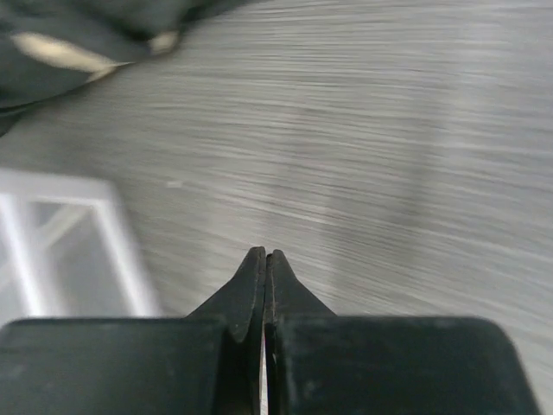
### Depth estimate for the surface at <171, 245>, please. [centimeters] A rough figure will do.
The surface at <171, 245> sits about 25 centimeters away.

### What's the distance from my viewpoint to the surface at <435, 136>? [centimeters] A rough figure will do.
The depth is 18 centimeters.

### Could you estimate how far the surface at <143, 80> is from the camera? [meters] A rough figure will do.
Depth: 0.27 meters.

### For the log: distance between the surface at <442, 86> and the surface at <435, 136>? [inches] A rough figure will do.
Approximately 1 inch.

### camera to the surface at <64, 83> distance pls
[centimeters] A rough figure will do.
About 27 centimeters from the camera.

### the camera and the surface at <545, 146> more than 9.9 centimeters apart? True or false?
True.

